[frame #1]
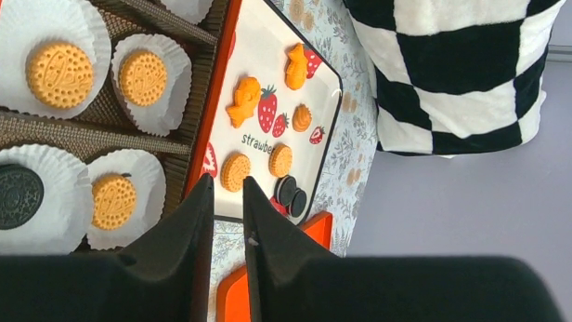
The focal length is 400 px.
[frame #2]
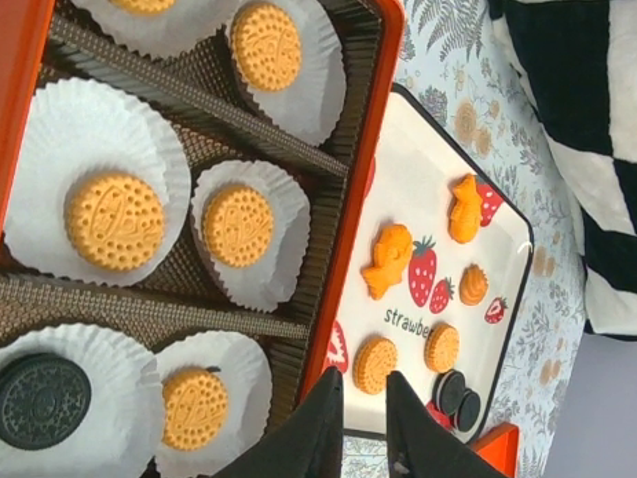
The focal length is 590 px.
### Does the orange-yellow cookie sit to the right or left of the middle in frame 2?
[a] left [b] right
[a]

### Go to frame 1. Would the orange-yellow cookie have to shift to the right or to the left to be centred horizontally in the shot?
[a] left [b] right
[b]

